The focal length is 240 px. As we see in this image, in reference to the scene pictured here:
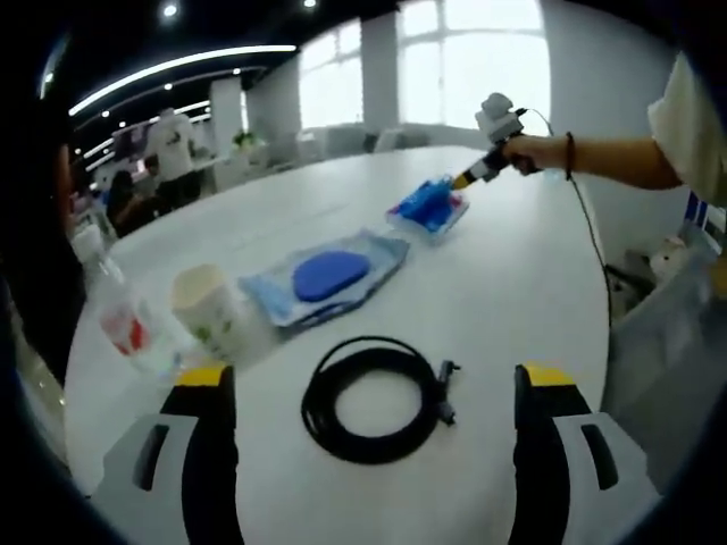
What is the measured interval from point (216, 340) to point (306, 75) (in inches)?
190.38

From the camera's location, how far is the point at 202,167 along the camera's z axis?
7.232ft

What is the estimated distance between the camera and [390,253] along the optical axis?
1.125ft

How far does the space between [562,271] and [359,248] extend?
34.0 cm

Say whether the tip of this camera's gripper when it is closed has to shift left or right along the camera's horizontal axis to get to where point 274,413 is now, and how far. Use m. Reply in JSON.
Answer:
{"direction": "left", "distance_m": 0.080}

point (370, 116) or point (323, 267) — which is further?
point (370, 116)

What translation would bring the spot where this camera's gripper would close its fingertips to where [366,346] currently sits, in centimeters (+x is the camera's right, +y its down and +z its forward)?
(-0.4, 2.6, 10.0)

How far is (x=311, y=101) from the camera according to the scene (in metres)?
3.481

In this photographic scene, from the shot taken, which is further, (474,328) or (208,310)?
(474,328)

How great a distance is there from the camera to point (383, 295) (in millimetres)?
286

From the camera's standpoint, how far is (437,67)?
187.6 centimetres

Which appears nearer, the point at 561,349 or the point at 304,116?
the point at 561,349

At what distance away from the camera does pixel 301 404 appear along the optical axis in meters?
0.166

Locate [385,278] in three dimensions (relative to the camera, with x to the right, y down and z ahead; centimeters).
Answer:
(1.6, 1.5, 31.3)

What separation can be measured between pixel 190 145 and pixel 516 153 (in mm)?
2816

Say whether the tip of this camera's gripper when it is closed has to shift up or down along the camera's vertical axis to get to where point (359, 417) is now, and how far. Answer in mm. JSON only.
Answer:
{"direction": "down", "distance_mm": 68}

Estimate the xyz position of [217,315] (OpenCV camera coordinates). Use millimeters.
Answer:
(-142, 44, 183)

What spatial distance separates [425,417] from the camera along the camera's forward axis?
0.503 feet

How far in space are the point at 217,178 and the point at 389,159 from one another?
2.398m

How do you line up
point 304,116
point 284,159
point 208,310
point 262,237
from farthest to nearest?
point 304,116 → point 284,159 → point 262,237 → point 208,310

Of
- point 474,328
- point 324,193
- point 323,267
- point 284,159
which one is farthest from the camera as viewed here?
point 284,159

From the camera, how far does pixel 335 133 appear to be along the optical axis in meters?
2.252

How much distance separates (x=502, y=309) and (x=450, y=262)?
11.0 cm

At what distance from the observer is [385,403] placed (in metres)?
0.174

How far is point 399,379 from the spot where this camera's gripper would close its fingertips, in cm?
8.6

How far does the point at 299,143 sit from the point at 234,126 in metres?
3.269

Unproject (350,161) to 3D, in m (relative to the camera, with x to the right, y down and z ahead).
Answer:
(-0.110, -0.508, 1.083)
